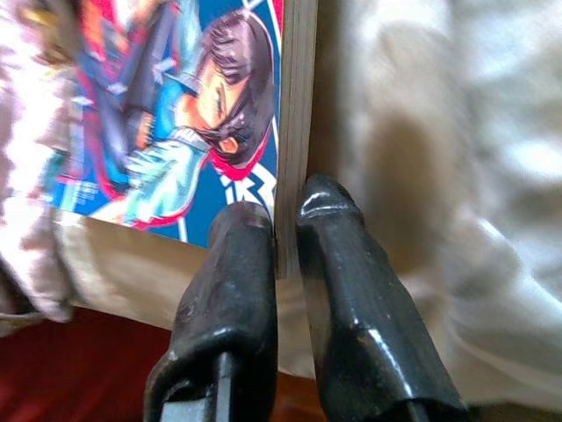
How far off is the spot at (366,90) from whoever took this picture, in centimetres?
10.1
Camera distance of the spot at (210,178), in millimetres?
139
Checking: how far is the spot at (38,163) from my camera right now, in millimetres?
256
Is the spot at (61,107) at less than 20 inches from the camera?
yes
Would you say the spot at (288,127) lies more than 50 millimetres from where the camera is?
yes
